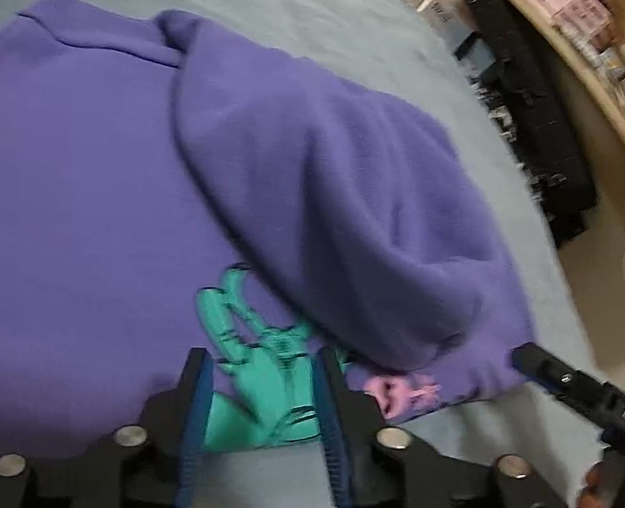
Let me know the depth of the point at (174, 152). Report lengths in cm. Somewhere near 20.8 centimeters.
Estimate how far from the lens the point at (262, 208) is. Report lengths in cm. Close to 20.3 centimeters.
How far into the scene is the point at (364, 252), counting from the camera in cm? Roughly 19.4 centimeters.
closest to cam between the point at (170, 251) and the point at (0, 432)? That's the point at (0, 432).
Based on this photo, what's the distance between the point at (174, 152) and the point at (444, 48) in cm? Looks like 85.8 centimeters.
